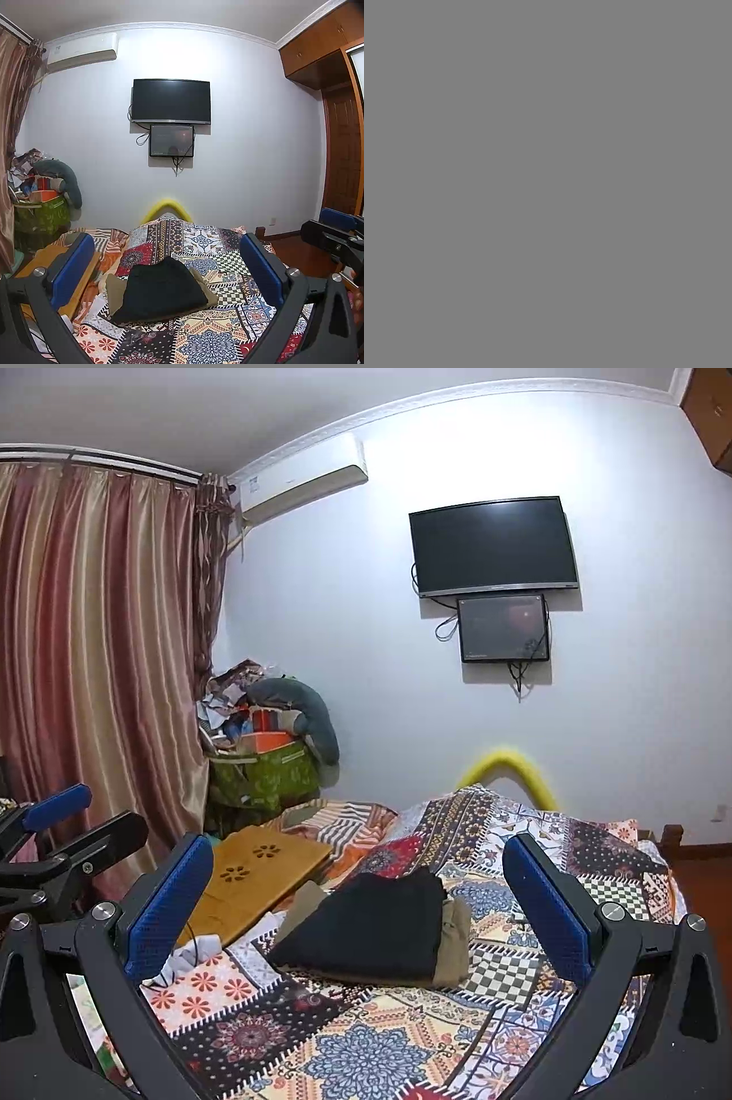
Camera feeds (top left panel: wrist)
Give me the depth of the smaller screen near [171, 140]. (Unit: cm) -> 150.3cm
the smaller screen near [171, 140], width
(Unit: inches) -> 15.2in
